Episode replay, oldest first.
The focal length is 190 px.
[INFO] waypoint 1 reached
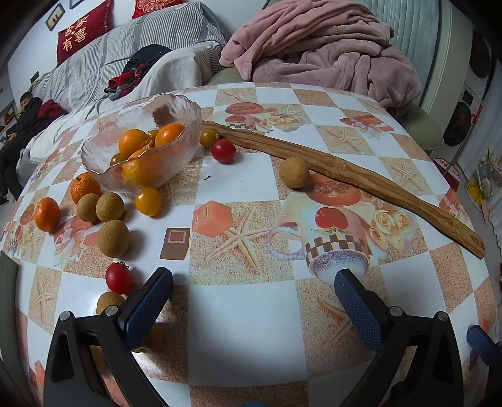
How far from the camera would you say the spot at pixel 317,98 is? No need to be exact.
Around 27 centimetres.

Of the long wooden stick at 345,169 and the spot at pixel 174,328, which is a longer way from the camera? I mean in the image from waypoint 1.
The long wooden stick at 345,169.

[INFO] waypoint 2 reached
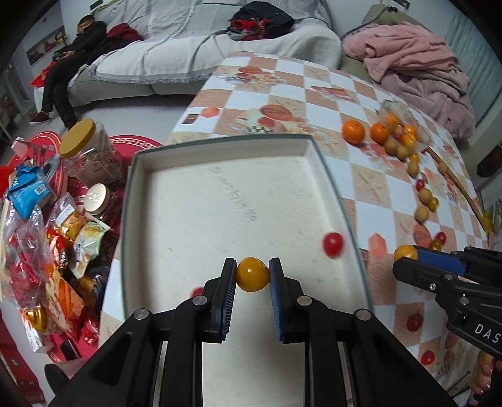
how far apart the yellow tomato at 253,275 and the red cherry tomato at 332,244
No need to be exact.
Around 10 centimetres.

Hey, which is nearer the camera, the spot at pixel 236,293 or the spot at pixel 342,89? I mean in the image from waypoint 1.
The spot at pixel 236,293.

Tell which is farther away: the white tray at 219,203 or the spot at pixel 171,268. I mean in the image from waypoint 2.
The white tray at 219,203.

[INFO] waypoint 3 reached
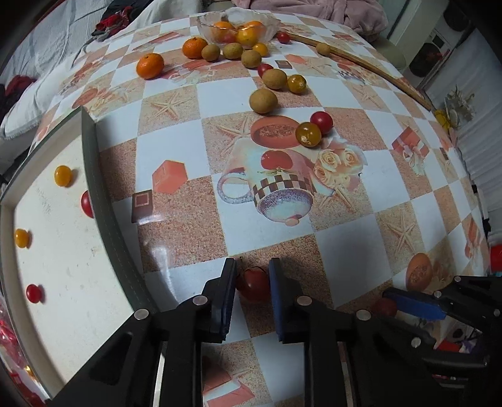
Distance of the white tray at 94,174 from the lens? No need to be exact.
Around 12 centimetres.

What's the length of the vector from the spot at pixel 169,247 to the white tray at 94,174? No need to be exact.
Around 9 centimetres.

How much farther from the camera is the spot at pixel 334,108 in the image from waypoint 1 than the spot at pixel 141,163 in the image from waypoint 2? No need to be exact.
7 centimetres.

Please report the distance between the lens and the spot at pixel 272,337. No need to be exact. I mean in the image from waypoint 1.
Around 9 centimetres.

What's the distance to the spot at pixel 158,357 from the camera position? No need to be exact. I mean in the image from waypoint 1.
Around 8 centimetres.

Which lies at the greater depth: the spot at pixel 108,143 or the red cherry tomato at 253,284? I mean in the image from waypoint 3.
The spot at pixel 108,143.

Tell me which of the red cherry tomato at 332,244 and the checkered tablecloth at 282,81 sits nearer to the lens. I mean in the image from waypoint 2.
The red cherry tomato.

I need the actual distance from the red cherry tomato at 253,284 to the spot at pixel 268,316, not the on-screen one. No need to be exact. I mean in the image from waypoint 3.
Around 3 centimetres.

